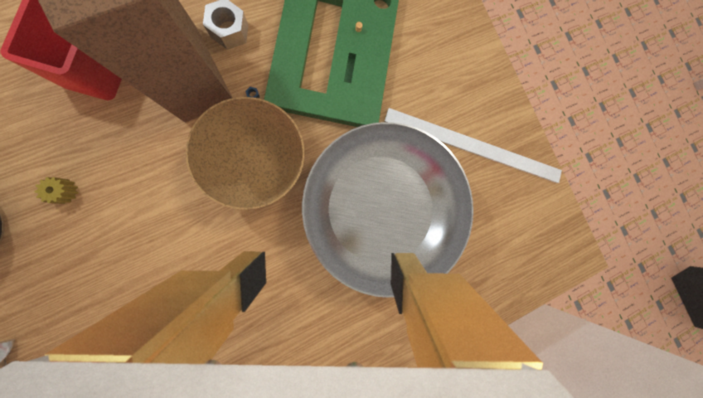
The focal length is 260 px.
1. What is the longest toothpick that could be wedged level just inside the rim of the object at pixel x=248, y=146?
Around 10.3 centimeters.
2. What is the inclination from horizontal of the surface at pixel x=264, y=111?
Around 71 degrees.
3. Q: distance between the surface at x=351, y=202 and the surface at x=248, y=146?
Around 13.0 centimeters.
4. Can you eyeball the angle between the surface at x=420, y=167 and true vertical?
Around 54 degrees.
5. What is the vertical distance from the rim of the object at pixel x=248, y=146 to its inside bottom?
Around 4.5 centimeters.
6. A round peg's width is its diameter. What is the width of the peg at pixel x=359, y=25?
Around 0.7 centimeters.
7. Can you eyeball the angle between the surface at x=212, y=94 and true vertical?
Around 0 degrees.
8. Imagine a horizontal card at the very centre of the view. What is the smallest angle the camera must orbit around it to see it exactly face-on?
Around 8 degrees.
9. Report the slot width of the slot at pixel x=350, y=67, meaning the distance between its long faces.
Around 0.9 centimeters.
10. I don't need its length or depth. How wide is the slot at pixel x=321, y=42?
Around 3.0 centimeters.
